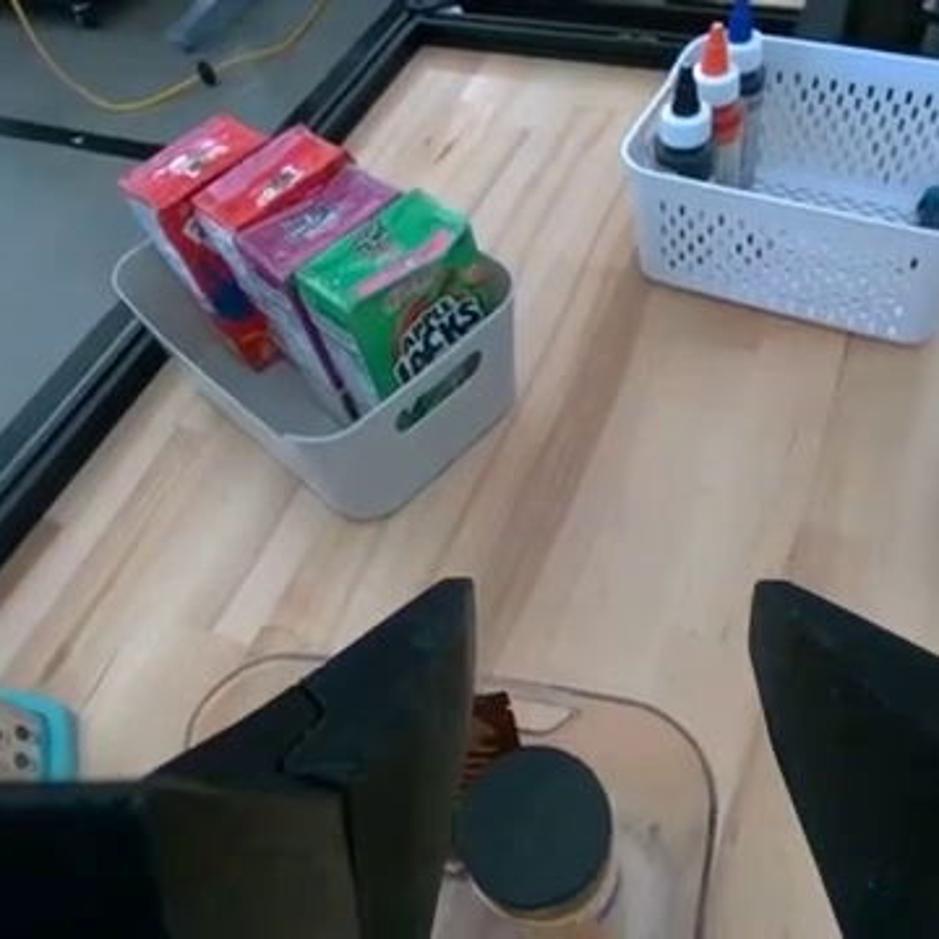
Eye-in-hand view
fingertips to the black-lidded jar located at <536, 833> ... 6 in
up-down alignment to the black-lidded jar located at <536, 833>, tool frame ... down by 5 in
